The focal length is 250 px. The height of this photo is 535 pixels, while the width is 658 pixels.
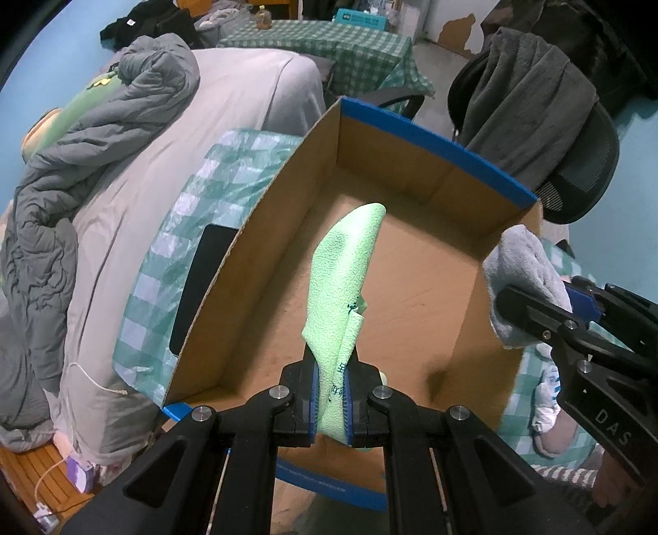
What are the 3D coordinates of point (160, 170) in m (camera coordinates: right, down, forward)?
(-0.504, -0.322, 0.587)

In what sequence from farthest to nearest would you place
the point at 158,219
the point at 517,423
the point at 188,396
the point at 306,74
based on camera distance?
the point at 306,74, the point at 158,219, the point at 517,423, the point at 188,396

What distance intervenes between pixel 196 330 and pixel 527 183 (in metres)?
0.698

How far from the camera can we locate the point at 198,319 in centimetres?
15.0

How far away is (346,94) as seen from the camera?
3.999 feet

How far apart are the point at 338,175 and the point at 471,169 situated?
0.160 meters

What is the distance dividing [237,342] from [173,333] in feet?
0.270

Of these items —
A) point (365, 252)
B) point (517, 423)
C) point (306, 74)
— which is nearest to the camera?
point (365, 252)

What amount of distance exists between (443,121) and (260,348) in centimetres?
166.1

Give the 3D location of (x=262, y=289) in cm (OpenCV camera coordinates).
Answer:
(-6.7, 1.2, 25.5)

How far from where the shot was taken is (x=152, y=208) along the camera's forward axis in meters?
0.561

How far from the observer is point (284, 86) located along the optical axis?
706 mm

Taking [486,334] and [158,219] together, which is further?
[158,219]

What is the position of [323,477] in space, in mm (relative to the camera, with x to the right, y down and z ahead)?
(-4, 143, 139)

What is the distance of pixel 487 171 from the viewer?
0.624 ft

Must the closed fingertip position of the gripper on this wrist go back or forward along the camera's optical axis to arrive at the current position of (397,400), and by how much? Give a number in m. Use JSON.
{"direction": "back", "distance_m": 0.056}

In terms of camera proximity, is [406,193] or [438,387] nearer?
[438,387]

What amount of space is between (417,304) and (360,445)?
0.715ft

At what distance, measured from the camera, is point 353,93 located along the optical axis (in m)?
1.194

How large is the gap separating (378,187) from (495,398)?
0.855 feet

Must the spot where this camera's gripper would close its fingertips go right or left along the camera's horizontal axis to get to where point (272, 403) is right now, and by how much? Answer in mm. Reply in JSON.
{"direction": "left", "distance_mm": 18}

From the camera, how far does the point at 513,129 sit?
392 mm

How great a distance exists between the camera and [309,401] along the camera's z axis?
76 millimetres

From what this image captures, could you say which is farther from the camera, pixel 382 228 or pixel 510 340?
pixel 382 228

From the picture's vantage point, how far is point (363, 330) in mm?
257

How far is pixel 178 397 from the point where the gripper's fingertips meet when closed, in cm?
12.6

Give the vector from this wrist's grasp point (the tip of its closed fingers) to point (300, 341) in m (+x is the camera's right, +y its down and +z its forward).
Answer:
(-0.028, 0.031, 0.122)
